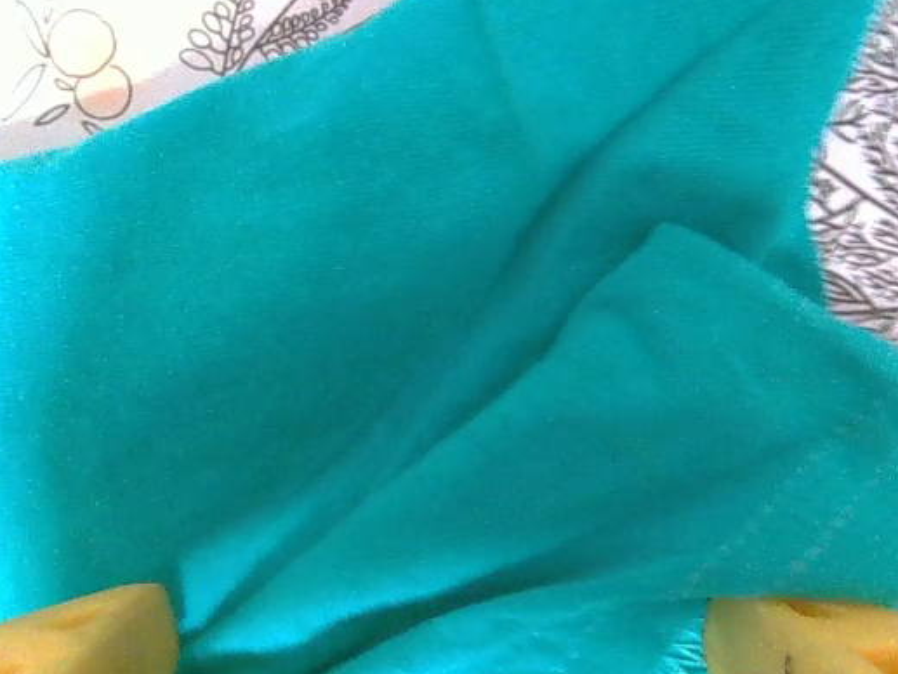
**Question:** Tell me how far into the scene the cloth near 442,422 sits, measured from the camera. Give it in cm. A rough figure will do. Answer in JSON.
**Answer:** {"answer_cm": 10}

**Question:** How far above or below the gripper's pointing line is the cloth near 442,422 in the wrist camera image (cm)? A rough figure will do. Answer in JSON. Positive means down.
**Answer:** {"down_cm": -2}

